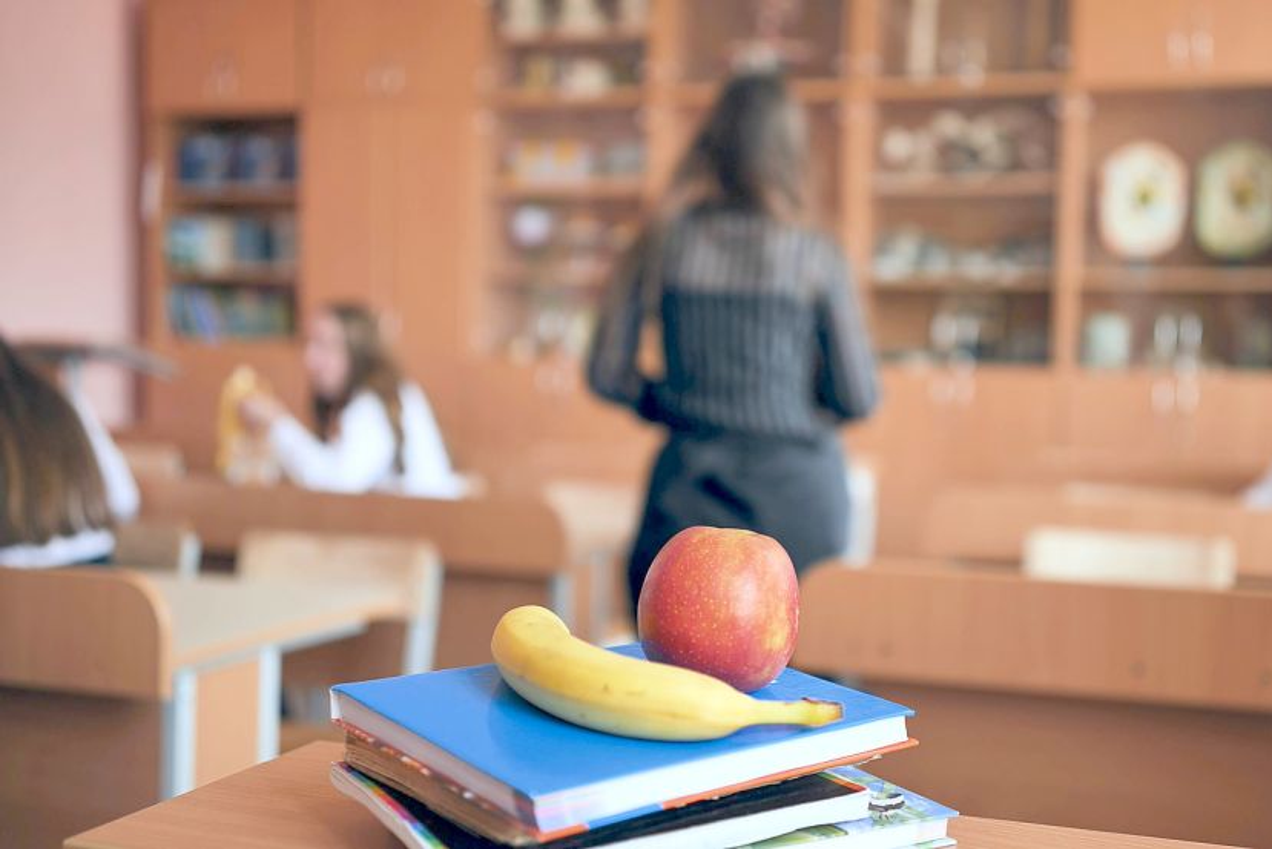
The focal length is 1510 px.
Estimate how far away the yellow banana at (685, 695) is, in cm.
77.2
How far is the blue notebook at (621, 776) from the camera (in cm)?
76.6
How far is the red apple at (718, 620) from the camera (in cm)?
82.5
